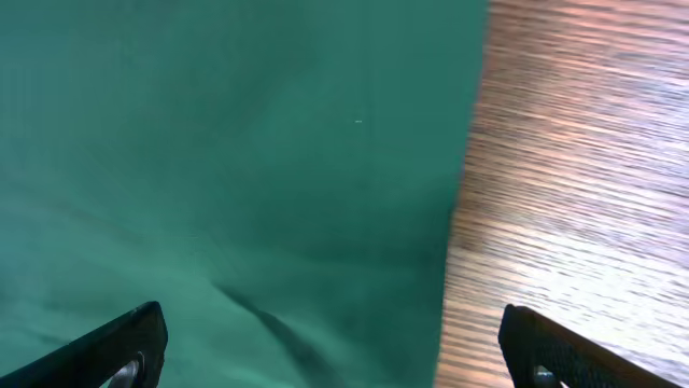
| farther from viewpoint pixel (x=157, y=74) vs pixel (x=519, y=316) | Pixel (x=157, y=74) |
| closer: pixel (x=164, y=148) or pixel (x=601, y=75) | Pixel (x=601, y=75) |
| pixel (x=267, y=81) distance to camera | 10.6 cm |
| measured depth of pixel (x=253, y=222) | 12.7 cm |
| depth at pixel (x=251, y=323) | 14.9 cm |
